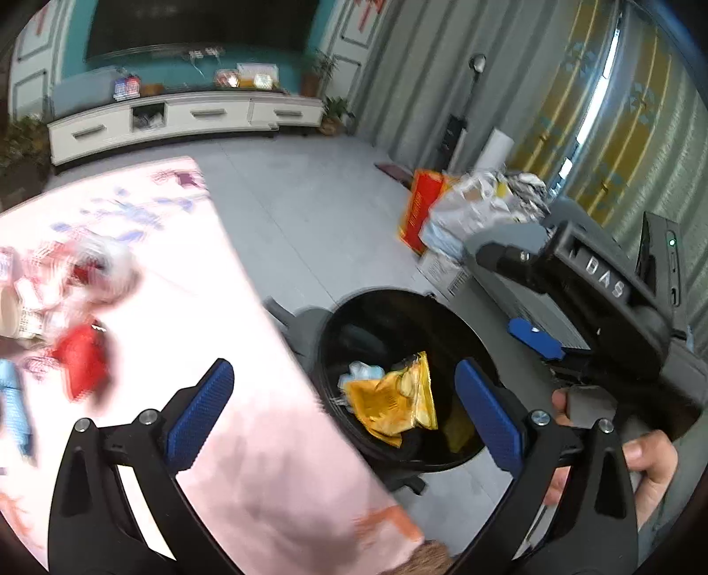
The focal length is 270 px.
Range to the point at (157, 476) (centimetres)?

The distance between the camera and the point at (157, 476) comes out to 4.1 centimetres.

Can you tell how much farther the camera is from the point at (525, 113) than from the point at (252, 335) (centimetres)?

The point at (525, 113) is more remote from the camera than the point at (252, 335) by 97.1 centimetres.

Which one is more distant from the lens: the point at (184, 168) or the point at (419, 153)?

Between the point at (184, 168) and the point at (419, 153), the greater distance from the camera belongs to the point at (419, 153).

